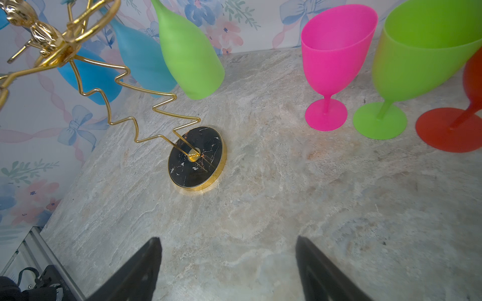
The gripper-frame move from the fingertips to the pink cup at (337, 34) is 16.3 cm right, 11.8 cm up and 22.8 cm forward.
